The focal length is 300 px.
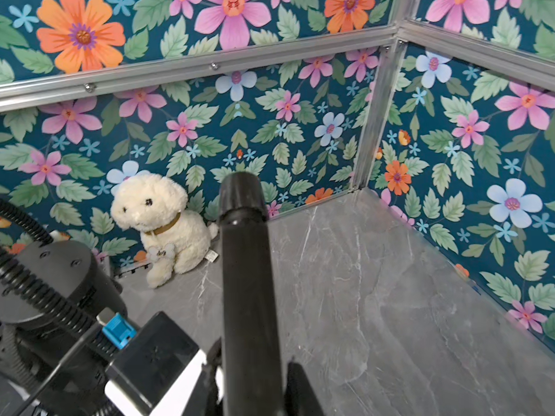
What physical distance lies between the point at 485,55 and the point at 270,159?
438 mm

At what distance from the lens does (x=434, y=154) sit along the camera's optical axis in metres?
0.73

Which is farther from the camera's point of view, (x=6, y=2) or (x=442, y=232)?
(x=442, y=232)

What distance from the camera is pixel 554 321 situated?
0.60m

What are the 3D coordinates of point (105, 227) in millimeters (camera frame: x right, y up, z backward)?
(-386, -41, -637)

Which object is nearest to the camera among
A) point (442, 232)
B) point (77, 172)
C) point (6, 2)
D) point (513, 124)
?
point (6, 2)

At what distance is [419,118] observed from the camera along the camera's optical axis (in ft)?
2.42

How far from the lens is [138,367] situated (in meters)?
0.12

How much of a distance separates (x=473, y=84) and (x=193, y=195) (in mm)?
599

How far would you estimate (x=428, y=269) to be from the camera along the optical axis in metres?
0.71

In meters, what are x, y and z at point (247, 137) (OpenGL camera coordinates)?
(-0.070, 0.150, -0.688)

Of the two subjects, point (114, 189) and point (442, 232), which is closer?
point (114, 189)

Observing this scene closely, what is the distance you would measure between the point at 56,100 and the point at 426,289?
761 millimetres

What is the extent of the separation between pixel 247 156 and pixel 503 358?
0.60m

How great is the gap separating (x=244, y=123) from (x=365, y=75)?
1.029ft

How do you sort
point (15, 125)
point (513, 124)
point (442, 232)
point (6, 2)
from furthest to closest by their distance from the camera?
1. point (442, 232)
2. point (513, 124)
3. point (15, 125)
4. point (6, 2)

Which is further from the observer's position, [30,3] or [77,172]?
[77,172]

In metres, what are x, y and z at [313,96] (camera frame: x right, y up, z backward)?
(0.079, 0.238, -0.716)

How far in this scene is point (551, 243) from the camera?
58.1 centimetres

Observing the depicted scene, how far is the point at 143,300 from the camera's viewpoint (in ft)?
1.98

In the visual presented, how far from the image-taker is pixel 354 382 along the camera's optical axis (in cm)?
53.1

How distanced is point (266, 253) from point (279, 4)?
1.915 feet

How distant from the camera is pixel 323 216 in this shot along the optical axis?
2.661 ft
